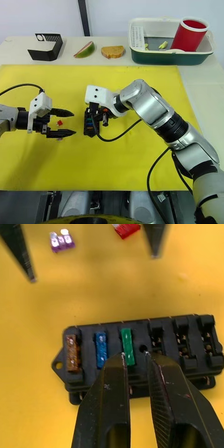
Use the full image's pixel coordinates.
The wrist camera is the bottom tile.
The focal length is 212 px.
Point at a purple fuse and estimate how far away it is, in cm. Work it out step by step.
Location: (61, 240)
Edges: (50, 243), (71, 237)
Size in pixels = √((71 - 50)² + (243 - 237)²) = 22 px
Physical size ≈ 1.8 cm
Depth = focal length · physical size / size in pixels = 212 · 1.8 / 22 = 17.3 cm
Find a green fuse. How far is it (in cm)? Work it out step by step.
Location: (128, 346)
Edges: (125, 328), (130, 365)
Size in pixels = √((130 - 125)² + (365 - 328)²) = 37 px
Physical size ≈ 2.2 cm
Depth = focal length · physical size / size in pixels = 212 · 2.2 / 37 = 12.6 cm
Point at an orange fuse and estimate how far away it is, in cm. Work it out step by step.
Location: (72, 353)
Edges: (73, 334), (73, 372)
Size in pixels = 372 - 334 = 38 px
Physical size ≈ 2.2 cm
Depth = focal length · physical size / size in pixels = 212 · 2.2 / 38 = 12.3 cm
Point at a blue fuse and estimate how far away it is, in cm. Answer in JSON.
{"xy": [100, 349], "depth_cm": 12.1}
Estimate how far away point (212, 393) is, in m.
0.141
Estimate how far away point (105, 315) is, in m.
0.155
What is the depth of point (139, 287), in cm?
16.4
